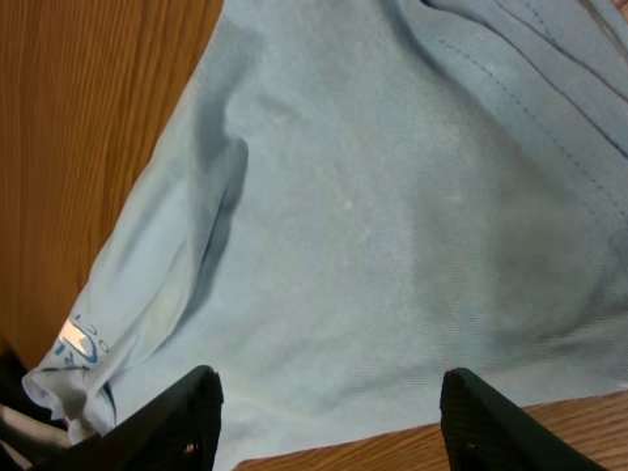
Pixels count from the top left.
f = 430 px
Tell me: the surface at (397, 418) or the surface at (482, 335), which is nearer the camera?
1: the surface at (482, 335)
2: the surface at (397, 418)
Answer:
1
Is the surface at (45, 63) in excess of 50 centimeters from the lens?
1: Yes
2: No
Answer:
2
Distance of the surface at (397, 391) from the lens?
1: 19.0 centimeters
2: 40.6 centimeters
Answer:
1
